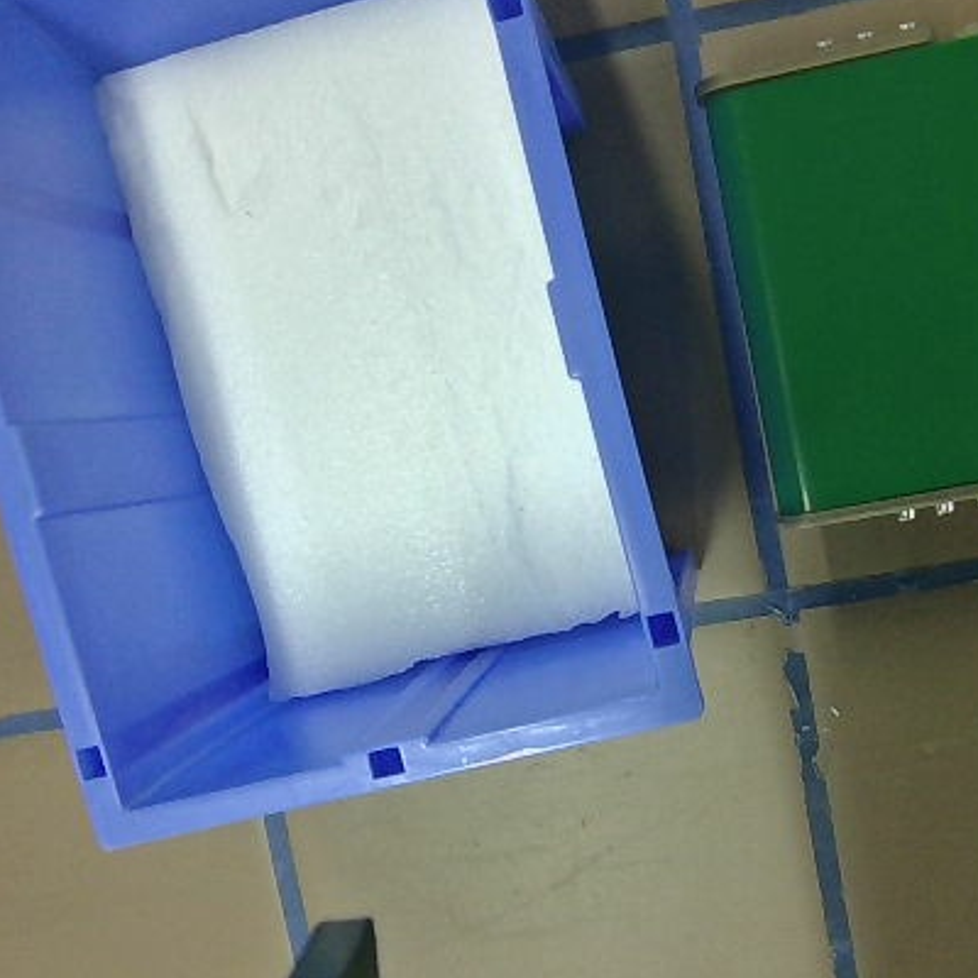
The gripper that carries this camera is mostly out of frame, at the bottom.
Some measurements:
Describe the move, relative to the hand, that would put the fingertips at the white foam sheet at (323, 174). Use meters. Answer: left by 0.133, up by 0.165, forward by 0.300
